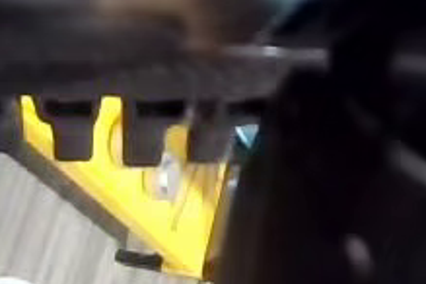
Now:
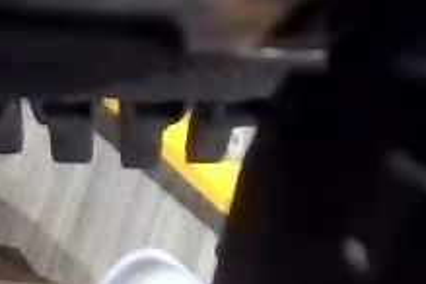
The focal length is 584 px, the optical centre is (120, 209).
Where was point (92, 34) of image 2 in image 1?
on the gripper
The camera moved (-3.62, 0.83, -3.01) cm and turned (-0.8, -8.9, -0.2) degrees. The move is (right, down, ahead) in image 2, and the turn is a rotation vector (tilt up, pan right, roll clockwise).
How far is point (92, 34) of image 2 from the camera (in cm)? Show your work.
In image 1: it moves with the camera, so can't triangulate
Depth ≈ 5.5 cm
